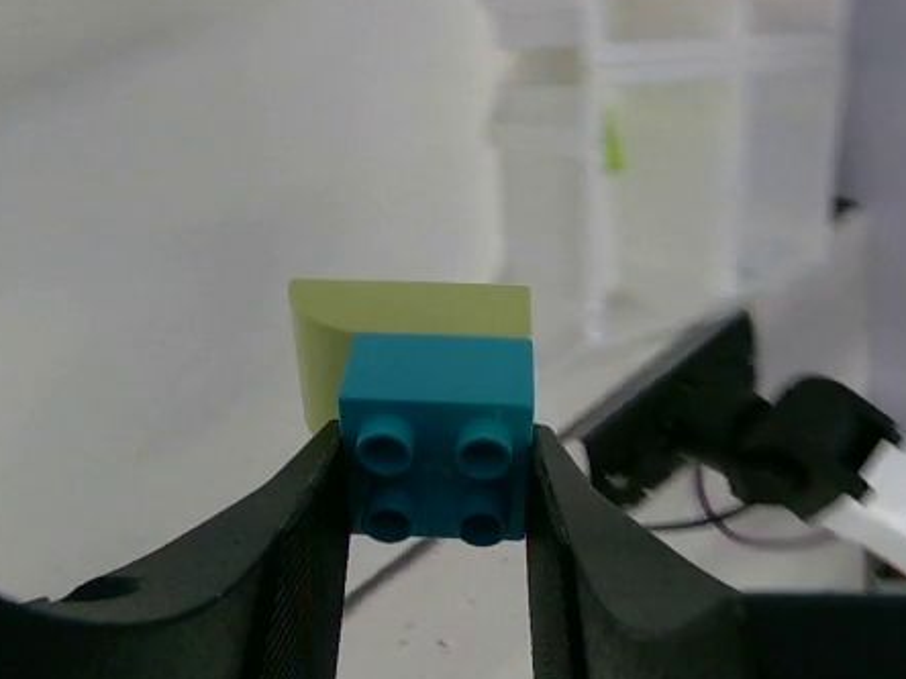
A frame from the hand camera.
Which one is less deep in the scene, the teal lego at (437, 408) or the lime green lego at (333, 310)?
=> teal lego
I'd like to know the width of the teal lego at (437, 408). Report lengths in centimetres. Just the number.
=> 2.9
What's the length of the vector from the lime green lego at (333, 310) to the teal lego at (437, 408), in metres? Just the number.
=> 0.033
